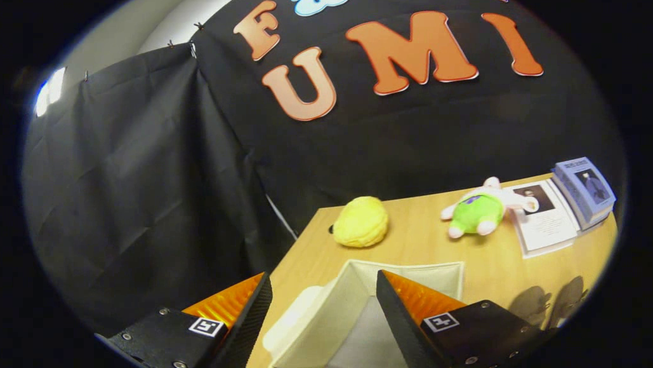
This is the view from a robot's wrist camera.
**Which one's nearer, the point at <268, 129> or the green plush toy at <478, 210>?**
green plush toy at <478, 210>

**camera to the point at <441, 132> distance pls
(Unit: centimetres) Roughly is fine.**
58

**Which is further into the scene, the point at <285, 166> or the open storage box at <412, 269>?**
point at <285, 166>

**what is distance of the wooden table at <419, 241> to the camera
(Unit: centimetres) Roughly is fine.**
48

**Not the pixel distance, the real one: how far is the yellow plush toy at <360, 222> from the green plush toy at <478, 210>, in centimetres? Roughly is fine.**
29

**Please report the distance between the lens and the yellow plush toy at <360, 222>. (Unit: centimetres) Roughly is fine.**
52

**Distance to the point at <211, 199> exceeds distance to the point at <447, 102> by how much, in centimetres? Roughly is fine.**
30

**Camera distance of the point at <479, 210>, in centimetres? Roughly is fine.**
34

